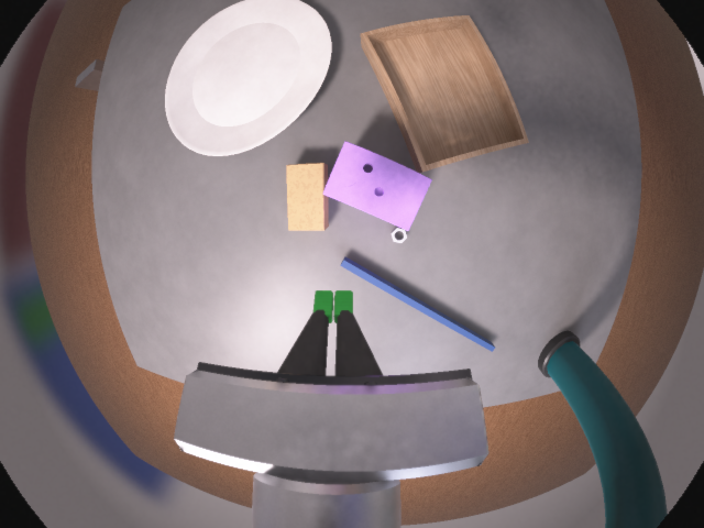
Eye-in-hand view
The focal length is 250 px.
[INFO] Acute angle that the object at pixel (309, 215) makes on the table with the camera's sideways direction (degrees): 90°
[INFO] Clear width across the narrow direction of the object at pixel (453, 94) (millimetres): 126 millimetres
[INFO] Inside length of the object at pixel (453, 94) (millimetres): 161 millimetres
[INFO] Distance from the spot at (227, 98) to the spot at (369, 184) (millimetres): 223 millimetres
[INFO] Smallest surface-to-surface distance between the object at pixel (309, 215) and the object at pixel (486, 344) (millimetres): 40 millimetres
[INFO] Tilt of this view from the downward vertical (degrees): 18°
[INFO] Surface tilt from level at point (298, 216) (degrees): 0°
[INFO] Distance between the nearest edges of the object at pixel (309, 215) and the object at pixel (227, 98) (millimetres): 37 millimetres
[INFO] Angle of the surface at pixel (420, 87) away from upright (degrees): 90°
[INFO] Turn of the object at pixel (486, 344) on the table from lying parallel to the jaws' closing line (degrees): 30°
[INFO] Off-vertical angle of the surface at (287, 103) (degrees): 67°
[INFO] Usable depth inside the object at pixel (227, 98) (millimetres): 16 millimetres
